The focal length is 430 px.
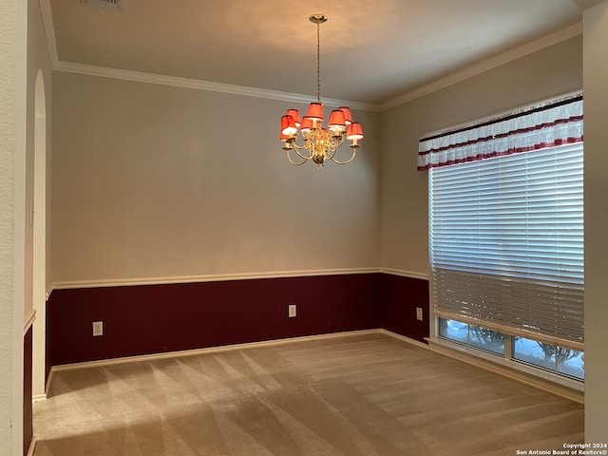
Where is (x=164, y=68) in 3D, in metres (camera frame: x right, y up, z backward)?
(-1.28, 1.46, -3.98)

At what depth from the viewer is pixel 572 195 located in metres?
3.14

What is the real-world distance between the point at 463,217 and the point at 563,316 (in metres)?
1.26

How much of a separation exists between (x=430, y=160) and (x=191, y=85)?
2.50 m

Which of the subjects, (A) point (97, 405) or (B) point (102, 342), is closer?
(A) point (97, 405)

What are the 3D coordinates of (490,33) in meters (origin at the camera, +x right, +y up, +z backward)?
(1.40, 1.46, -3.25)

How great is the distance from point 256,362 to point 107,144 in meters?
2.45

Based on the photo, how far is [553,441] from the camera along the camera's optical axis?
2.55 meters

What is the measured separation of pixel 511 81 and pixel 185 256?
3365 mm

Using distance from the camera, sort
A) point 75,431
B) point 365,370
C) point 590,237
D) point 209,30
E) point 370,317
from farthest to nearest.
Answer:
point 370,317
point 365,370
point 209,30
point 75,431
point 590,237

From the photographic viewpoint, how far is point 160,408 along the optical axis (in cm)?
302

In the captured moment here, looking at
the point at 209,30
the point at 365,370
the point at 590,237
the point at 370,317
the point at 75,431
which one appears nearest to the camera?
the point at 590,237

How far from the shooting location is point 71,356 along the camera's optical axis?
3.90 metres

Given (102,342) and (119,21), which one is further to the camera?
(102,342)

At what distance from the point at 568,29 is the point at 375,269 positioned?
10.0ft

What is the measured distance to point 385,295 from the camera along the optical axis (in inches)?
205

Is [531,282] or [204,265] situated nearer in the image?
[531,282]

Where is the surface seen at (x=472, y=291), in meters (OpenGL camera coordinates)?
(1.56, -0.58, -4.00)

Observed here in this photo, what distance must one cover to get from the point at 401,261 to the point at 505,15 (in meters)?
2.72

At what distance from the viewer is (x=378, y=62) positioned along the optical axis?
3.83 metres

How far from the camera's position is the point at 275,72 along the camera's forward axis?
4078mm

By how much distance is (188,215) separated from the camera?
14.2 ft

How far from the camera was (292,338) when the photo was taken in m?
4.80
